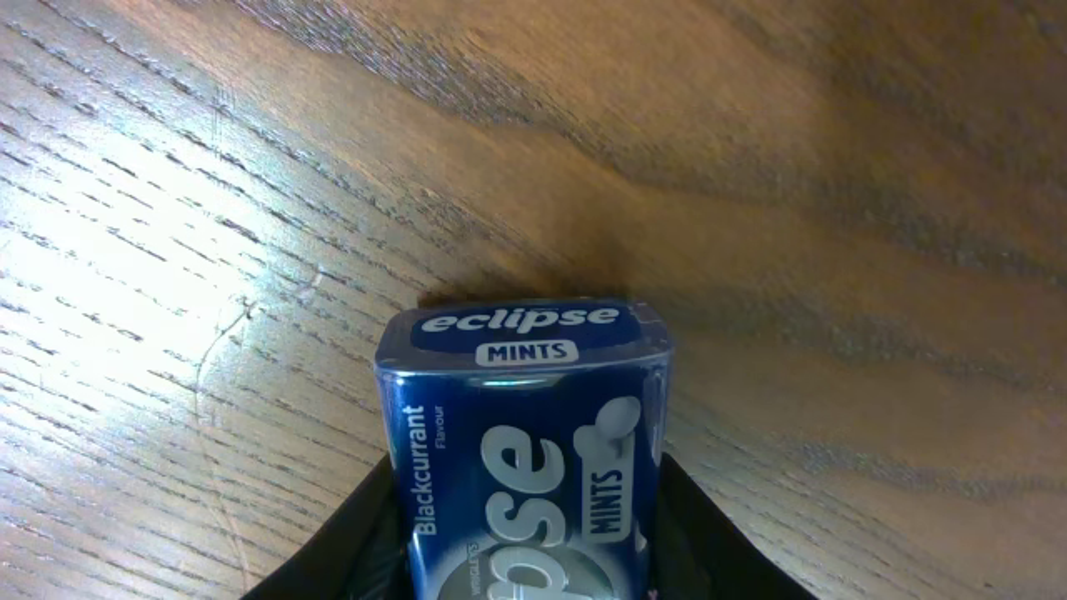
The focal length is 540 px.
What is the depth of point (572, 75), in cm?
7.7
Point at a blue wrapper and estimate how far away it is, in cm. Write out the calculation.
Pixel: (524, 382)
Opposite edges: (390, 450), (661, 450)
Size in pixels = 661 - 390 = 271 px
True size ~ 3.5 cm
Distance from the camera = focal length * true size / size in pixels = 540 * 3.5 / 271 = 7.0 cm
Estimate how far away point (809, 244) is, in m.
0.09
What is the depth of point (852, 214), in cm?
8.6
